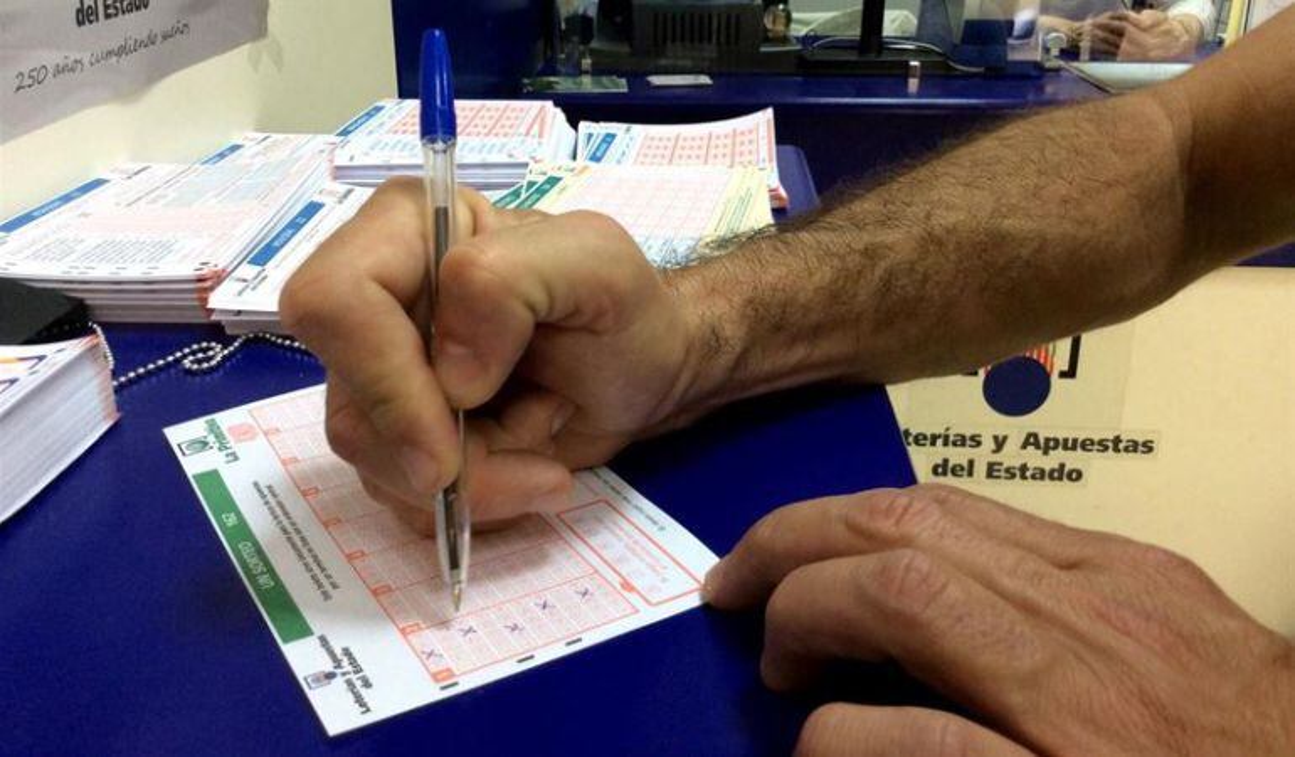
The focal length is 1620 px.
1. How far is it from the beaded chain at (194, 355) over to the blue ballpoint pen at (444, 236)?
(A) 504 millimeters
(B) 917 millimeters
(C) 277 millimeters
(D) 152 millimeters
D
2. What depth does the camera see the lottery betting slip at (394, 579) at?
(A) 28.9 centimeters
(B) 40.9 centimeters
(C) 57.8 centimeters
B
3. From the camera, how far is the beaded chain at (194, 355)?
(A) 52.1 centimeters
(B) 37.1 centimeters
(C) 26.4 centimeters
A
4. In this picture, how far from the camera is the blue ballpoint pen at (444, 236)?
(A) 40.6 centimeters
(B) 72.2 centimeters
A
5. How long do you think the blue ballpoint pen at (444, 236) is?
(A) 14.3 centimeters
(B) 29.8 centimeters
A
